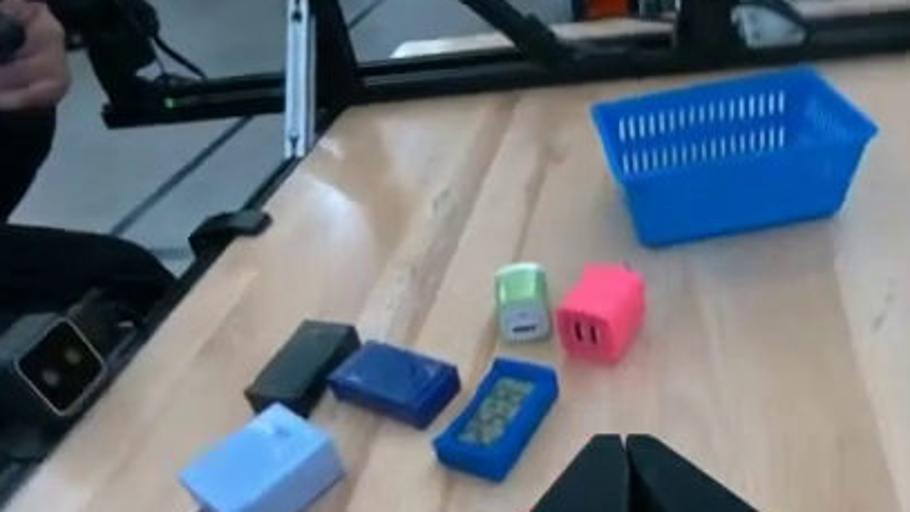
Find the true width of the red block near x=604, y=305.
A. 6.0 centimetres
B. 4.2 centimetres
B
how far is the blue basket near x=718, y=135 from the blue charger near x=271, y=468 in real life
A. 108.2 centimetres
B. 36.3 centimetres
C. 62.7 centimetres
B
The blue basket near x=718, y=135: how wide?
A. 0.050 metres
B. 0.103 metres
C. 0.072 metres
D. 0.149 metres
D
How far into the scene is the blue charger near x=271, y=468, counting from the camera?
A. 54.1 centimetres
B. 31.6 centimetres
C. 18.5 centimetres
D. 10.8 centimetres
B
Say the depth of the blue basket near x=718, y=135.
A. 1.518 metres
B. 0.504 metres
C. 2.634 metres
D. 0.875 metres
B
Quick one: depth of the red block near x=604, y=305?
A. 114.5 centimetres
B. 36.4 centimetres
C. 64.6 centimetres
B
